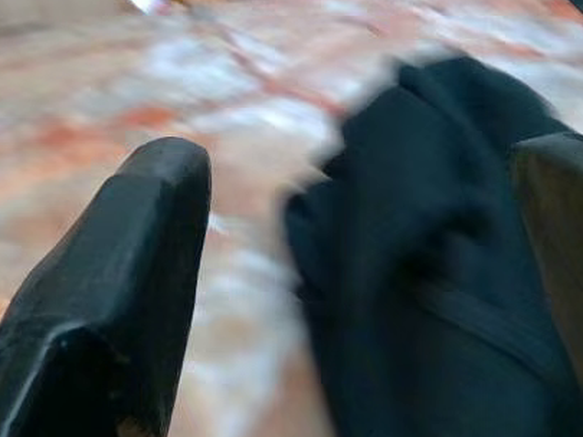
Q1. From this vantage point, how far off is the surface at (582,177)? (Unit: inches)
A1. 3.1 in.

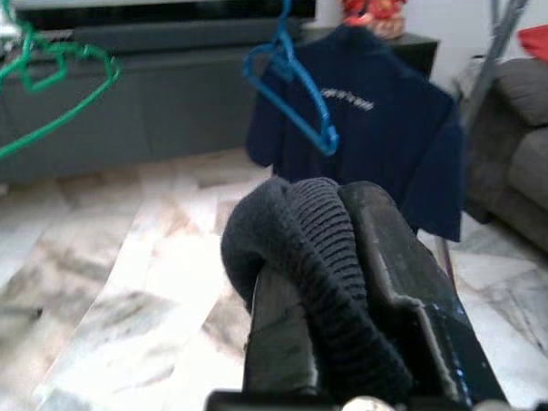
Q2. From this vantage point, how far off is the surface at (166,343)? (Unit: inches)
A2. 38.4 in.

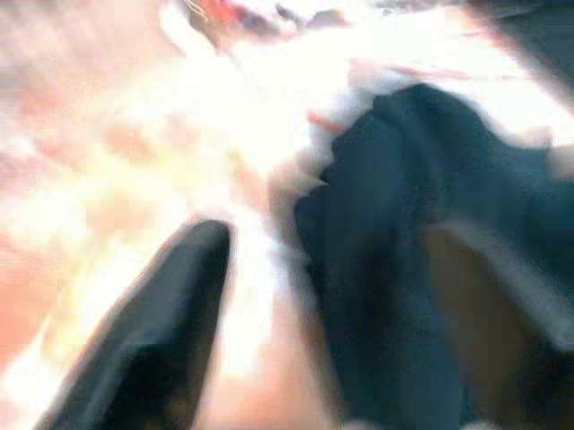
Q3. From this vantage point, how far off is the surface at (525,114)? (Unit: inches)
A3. 11.4 in.

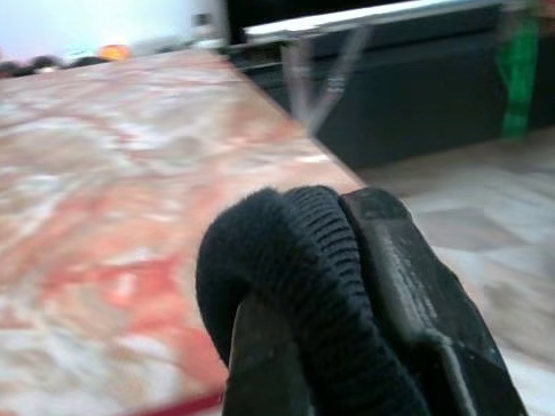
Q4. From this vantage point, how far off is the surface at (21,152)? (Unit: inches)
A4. 21.8 in.

